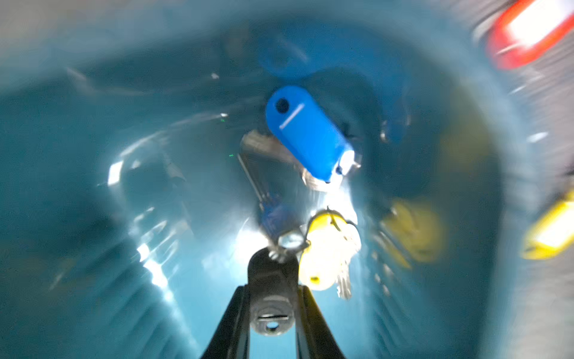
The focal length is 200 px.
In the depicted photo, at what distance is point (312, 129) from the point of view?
85 mm

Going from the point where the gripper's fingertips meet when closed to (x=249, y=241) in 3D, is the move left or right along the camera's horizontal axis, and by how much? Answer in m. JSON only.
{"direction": "left", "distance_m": 0.018}

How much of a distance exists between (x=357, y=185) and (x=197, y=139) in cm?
8.7

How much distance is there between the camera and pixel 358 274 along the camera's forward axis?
0.420 feet

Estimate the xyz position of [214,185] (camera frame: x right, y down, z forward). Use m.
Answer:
(-0.036, 0.003, 0.113)

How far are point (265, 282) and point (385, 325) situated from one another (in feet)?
0.363

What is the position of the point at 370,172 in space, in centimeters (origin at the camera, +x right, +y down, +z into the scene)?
(4.8, -0.4, 10.5)

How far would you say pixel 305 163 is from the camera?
3.54 inches

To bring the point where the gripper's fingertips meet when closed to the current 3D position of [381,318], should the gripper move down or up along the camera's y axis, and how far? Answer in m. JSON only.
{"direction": "down", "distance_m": 0.039}

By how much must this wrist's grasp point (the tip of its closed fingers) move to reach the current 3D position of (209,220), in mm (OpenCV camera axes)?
(-42, -28, 26)

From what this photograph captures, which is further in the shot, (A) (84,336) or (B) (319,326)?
(A) (84,336)

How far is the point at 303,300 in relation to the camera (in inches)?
3.16

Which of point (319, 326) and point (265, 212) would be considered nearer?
point (319, 326)

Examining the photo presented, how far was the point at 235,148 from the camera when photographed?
0.345 feet

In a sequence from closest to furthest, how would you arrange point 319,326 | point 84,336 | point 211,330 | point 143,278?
point 319,326
point 84,336
point 143,278
point 211,330

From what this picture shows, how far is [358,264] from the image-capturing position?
12.5cm

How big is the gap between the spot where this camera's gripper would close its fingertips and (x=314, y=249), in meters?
0.032

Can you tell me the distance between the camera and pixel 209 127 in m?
0.101

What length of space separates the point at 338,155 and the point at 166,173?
0.091m

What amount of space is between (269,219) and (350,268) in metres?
0.060

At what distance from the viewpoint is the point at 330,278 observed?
0.414 feet

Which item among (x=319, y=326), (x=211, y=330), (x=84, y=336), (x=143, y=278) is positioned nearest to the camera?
(x=319, y=326)

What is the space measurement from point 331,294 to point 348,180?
7.7 cm

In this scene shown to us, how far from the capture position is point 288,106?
0.086m

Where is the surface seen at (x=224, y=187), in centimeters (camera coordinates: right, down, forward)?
(-3.1, 0.4, 11.3)

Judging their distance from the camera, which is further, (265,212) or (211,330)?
(211,330)

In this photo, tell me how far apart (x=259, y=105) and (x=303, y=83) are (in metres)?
0.022
